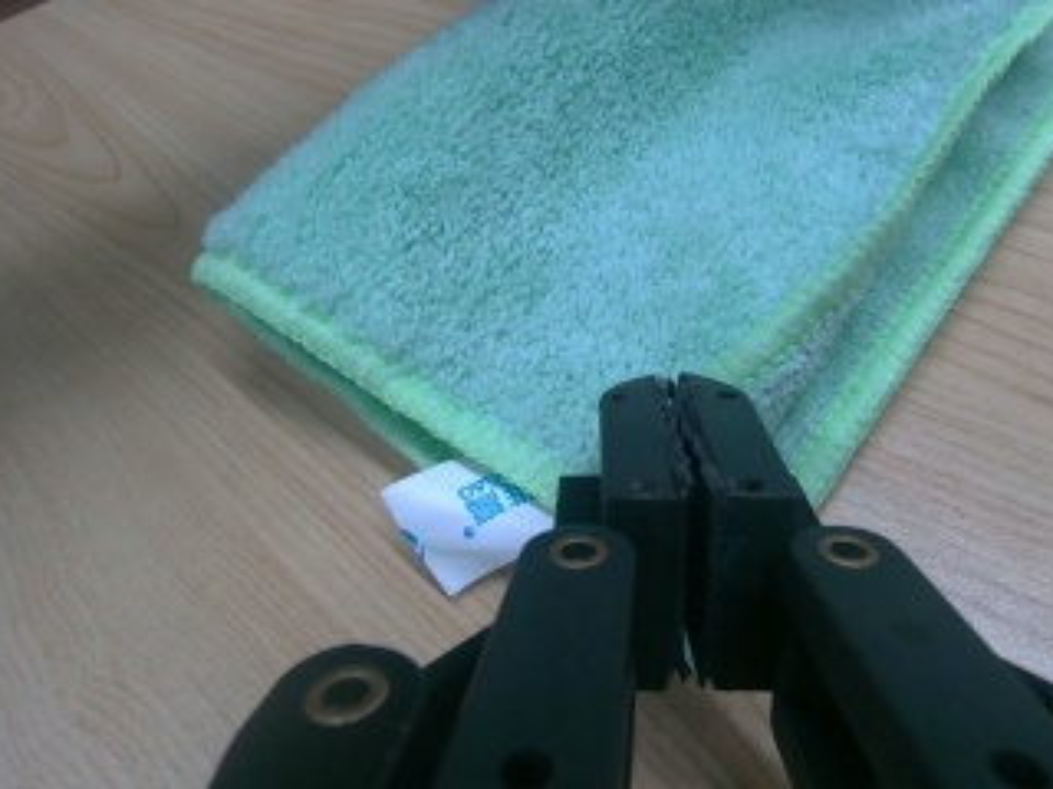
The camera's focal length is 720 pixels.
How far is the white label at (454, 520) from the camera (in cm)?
10.3
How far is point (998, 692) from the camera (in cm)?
5.2
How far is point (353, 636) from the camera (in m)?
0.114
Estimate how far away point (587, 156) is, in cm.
15.4
